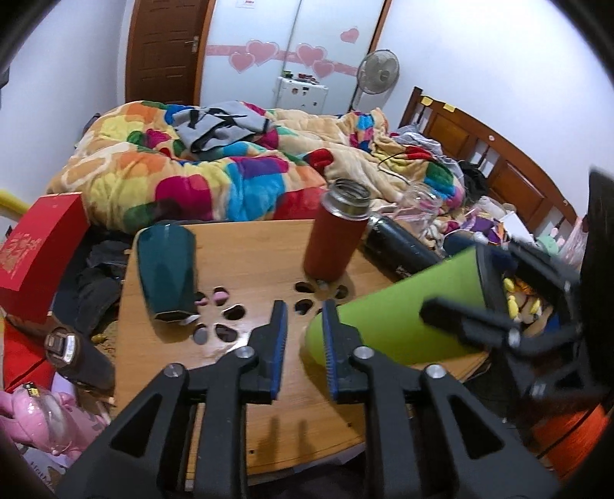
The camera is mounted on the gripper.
> A horizontal scan of the image sees the teal cup located at x=167, y=271 before the red flask. At which edge, right or left, does the scan finish?
[A] left
[B] right
[B] right
> Tapping the red flask on its right side as the camera sees it: will that move the red flask away from the teal cup located at x=167, y=271?
[A] yes
[B] no
[B] no
> If a robot cleared objects in order of distance from the camera, farthest first, would the red flask be cleared before the lime-green cup located at x=399, y=319?
[A] yes
[B] no
[A] yes
> If they were matching objects, which would take up more pixels in this wrist-camera shot, the lime-green cup located at x=399, y=319 or the teal cup located at x=167, y=271?
[A] the teal cup
[B] the lime-green cup
[B] the lime-green cup
